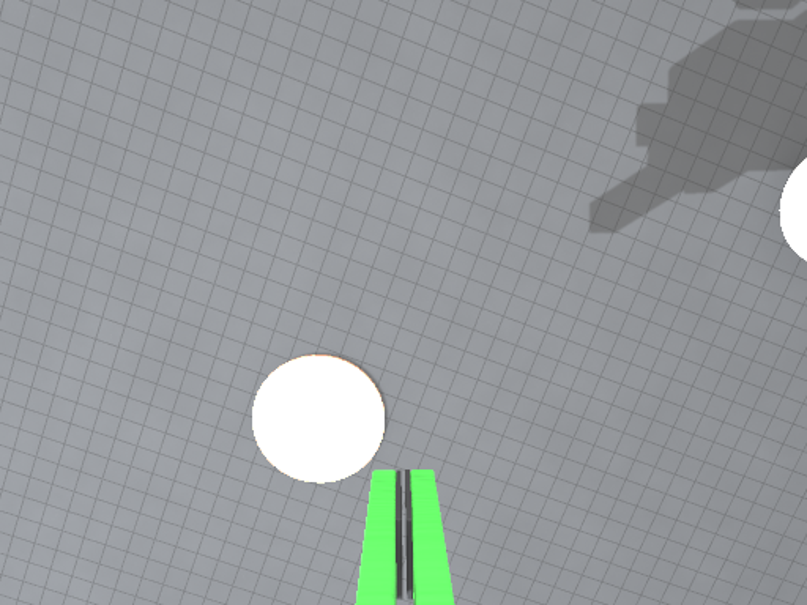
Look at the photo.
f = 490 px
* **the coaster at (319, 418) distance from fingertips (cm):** 24
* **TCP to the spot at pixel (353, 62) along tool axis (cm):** 22
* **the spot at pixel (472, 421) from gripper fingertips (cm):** 25
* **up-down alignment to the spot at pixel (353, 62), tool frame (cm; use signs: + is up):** +20
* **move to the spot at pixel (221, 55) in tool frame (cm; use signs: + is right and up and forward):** [-12, +21, +22]
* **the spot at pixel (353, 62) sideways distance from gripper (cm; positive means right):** -3
